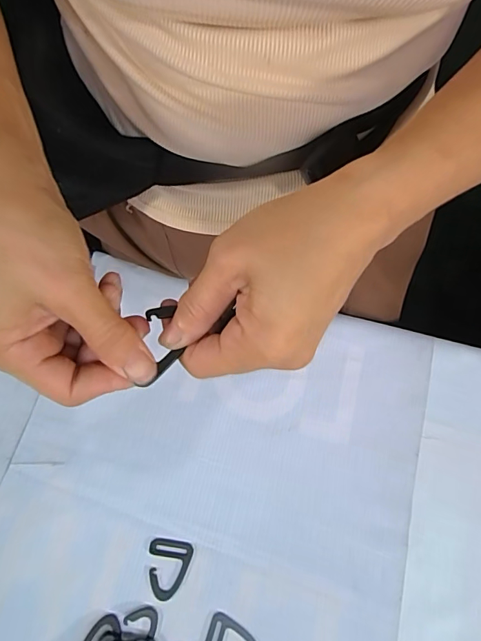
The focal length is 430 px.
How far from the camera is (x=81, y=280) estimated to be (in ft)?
0.602

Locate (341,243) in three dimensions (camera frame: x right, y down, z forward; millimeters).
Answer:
(42, -32, 182)

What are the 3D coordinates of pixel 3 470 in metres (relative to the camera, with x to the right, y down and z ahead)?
(-0.208, 0.131, 0.375)

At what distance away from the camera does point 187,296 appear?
20.1cm

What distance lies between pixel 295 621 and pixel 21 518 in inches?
9.61

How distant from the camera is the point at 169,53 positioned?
0.217 m

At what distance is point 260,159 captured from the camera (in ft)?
0.853

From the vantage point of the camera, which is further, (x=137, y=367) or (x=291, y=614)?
(x=291, y=614)

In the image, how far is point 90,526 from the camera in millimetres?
367

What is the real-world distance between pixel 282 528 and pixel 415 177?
1.020 ft

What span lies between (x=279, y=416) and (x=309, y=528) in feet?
0.324

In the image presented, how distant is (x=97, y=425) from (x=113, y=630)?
0.529 feet

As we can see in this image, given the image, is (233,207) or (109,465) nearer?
(233,207)

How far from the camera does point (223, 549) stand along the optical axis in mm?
368

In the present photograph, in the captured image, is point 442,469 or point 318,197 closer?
point 318,197

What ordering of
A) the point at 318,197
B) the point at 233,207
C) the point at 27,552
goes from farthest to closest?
the point at 27,552 → the point at 233,207 → the point at 318,197

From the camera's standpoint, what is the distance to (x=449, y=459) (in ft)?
1.325

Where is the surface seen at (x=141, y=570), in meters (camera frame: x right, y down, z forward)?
(-0.083, 0.209, 0.359)

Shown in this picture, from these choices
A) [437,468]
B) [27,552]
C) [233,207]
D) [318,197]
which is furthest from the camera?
[437,468]

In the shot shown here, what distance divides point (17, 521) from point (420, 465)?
359mm

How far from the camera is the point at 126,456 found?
387 millimetres

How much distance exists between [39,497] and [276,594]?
21.8cm

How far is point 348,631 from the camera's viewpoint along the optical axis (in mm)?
356
